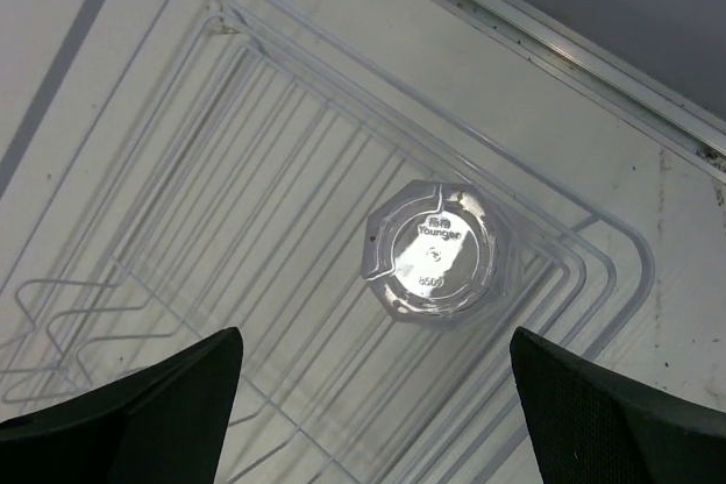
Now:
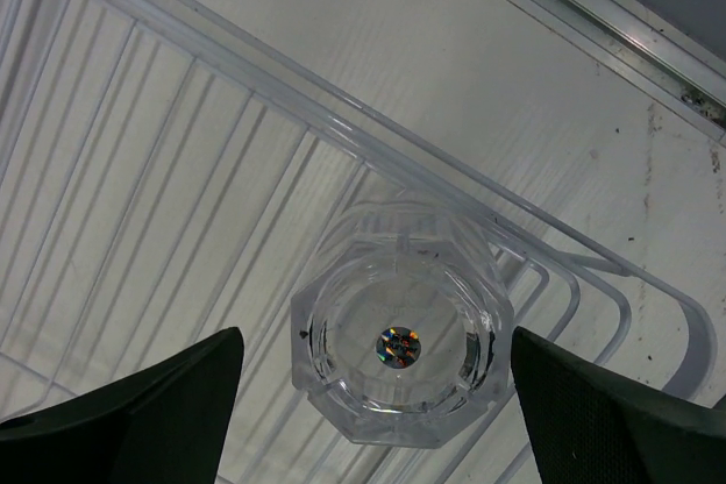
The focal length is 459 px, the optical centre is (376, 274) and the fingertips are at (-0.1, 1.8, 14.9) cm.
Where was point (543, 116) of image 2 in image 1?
[573, 154]
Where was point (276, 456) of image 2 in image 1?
[334, 415]
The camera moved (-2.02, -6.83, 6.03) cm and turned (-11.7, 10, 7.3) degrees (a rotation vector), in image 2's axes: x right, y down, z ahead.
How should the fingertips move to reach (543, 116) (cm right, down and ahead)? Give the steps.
Match in image 1: (573, 154)
Lens distortion: small
Without the rotation = (573, 154) rotated by (11.7, -10, -7.3) degrees = (473, 36)
Disparity in y = 36 - 116 = -80 px
Pixels from centre = 36 - 274 = -238 px
Depth = (focal length × move down - pixels from centre × move ahead) / disparity = (459 × (-6.83) - (-238) × 6.03) / (-80) = (-3134.97 - (-1435.14)) / (-80) = -1699.83 / (-80) = 21.2 cm
Right of the camera = (x - centre x) × depth / focal length = (543 - 376) × 21.2 / 459 = 7.7 cm
Down from the camera = (y - centre y) × depth / focal length = (116 - 274) × 21.2 / 459 = -7.3 cm
Offset = (right, down, depth) - fingertips = (7.7, -7.3, 21.2) - (-0.1, 1.8, 14.9) = (7.8, -9.1, 6.3) cm
Between the fingers? no
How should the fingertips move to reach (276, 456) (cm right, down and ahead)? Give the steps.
Match in image 1: (334, 415)
Lens distortion: small
Without the rotation = (334, 415) rotated by (11.7, -10, -7.3) degrees = (267, 329)
Disparity in y = 329 - 456 = -127 px
Pixels from centre = 329 - 274 = 55 px
Depth = (focal length × move down - pixels from centre × move ahead) / disparity = (459 × (-6.83) - 55 × 6.03) / (-127) = (-3134.97 - 331.65) / (-127) = -3466.62 / (-127) = 27.3 cm
Right of the camera = (x - centre x) × depth / focal length = (276 - 376) × 27.3 / 459 = -5.9 cm
Down from the camera = (y - centre y) × depth / focal length = (456 - 274) × 27.3 / 459 = 10.8 cm
Offset = (right, down, depth) - fingertips = (-5.9, 10.8, 27.3) - (-0.1, 1.8, 14.9) = (-5.8, 9.0, 12.4) cm
Between the fingers? no
